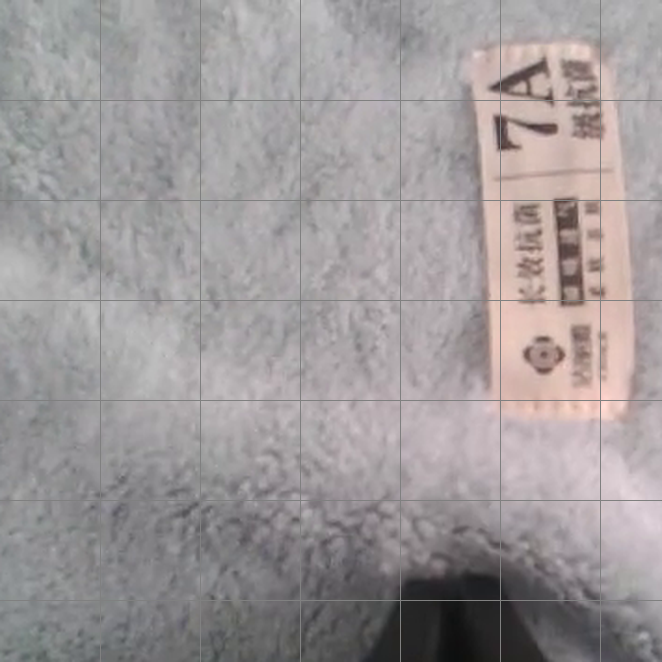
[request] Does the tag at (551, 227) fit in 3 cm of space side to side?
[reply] yep
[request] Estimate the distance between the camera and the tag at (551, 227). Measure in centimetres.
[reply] 11.9 cm
